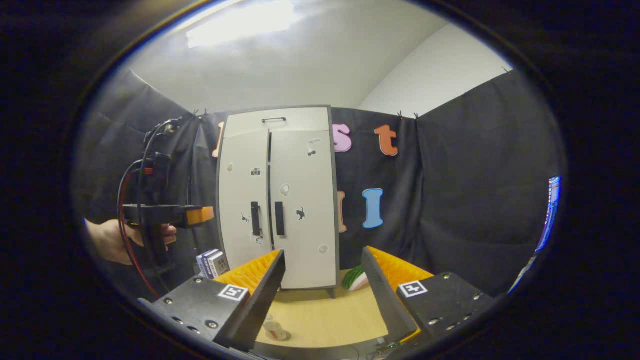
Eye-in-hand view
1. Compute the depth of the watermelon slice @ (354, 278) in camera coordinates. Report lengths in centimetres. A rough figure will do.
72 cm.
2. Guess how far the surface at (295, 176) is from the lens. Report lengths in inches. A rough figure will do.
I'd estimate 25 in.
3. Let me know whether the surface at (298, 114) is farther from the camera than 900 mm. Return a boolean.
False
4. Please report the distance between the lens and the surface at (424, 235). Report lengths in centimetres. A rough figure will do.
Somewhere near 103 cm.
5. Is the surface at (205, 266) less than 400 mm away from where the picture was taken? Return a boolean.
False
